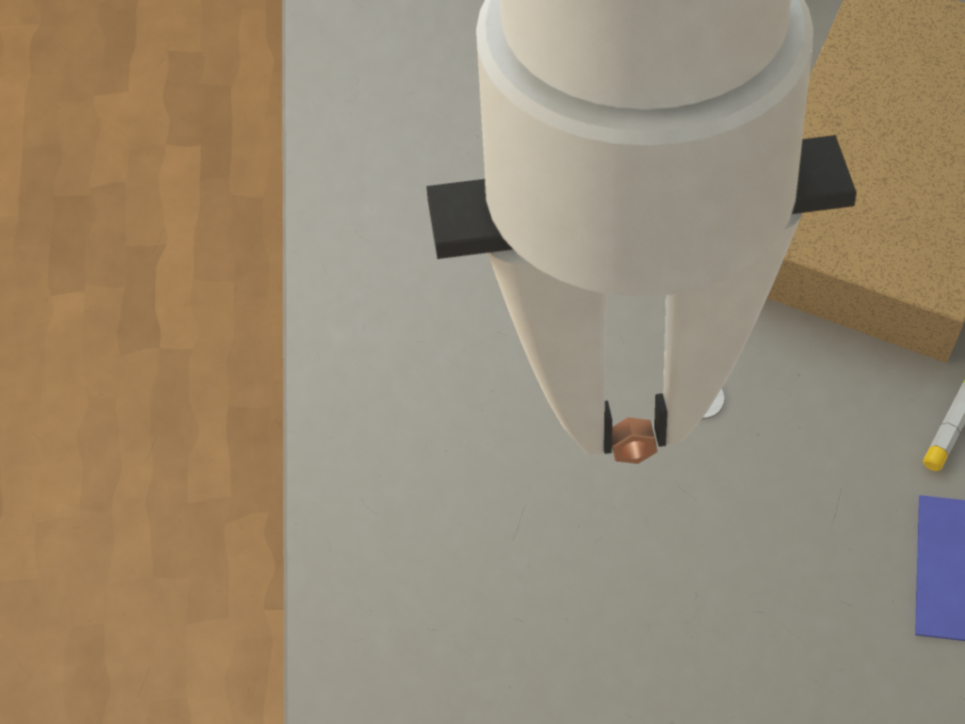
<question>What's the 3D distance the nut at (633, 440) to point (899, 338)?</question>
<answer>41 cm</answer>
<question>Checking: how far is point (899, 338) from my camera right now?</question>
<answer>94 cm</answer>
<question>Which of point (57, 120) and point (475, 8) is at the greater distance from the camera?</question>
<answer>point (57, 120)</answer>
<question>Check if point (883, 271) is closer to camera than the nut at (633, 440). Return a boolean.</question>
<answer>false</answer>
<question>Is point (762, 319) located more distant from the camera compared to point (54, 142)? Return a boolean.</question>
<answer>false</answer>
